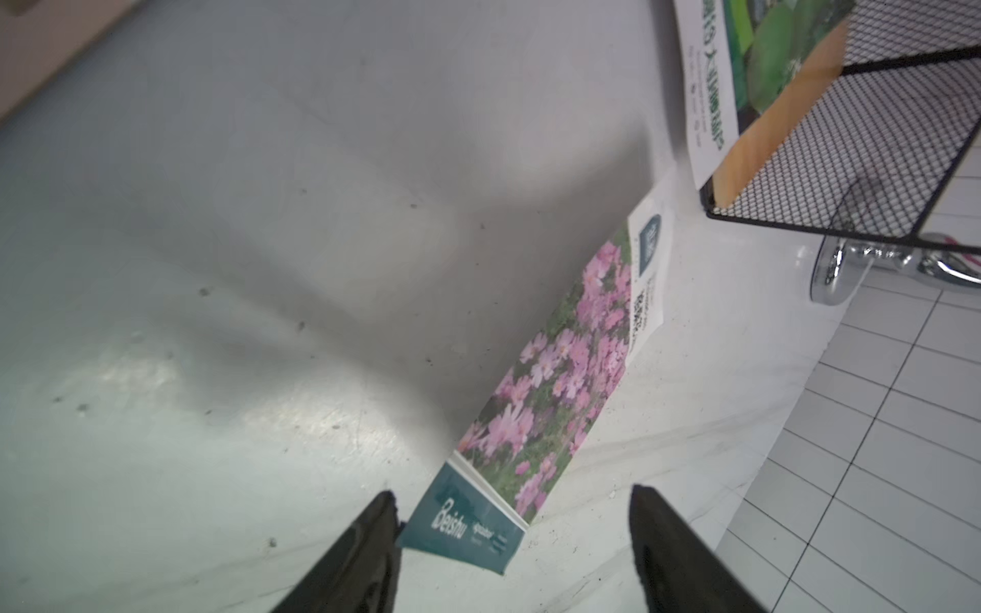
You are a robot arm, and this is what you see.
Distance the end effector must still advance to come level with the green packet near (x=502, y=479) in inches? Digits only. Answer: 1.5
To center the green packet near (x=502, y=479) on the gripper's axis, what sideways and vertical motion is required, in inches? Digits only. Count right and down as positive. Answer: 0.1, 1.7
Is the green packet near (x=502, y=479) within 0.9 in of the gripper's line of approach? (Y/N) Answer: N
